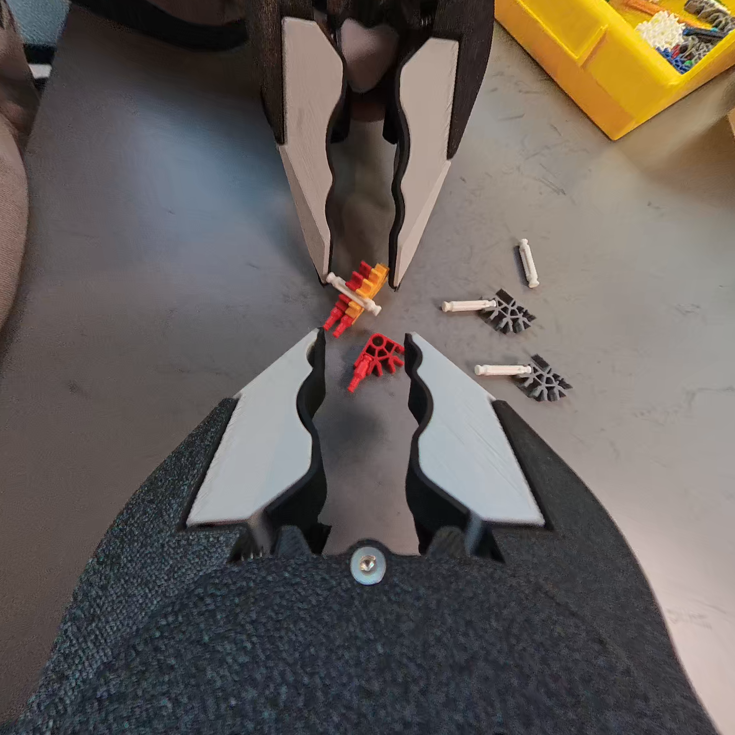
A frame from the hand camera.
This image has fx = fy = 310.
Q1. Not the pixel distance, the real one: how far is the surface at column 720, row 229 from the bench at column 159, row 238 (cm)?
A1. 40.7 cm

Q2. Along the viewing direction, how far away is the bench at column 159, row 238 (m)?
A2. 0.172 m

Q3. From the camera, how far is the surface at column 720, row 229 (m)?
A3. 0.247 m

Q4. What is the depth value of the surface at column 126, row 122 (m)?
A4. 0.186 m

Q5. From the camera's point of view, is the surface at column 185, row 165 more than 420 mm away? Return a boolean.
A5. false

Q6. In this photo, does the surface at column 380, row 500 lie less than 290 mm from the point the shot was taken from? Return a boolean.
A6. true

